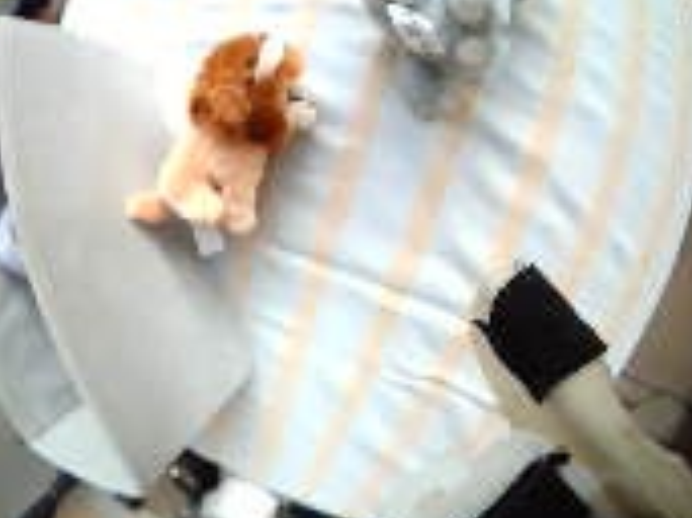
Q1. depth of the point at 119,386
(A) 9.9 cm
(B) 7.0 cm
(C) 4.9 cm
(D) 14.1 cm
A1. D

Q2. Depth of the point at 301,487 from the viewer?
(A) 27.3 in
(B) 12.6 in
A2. B

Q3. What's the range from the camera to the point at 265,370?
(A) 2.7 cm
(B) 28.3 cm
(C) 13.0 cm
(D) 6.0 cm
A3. B

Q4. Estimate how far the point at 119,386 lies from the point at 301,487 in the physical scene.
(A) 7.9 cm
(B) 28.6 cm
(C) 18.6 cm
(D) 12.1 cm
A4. B

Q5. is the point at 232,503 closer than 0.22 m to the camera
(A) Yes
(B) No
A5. B

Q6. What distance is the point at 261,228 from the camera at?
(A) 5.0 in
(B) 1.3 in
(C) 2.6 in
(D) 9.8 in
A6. D

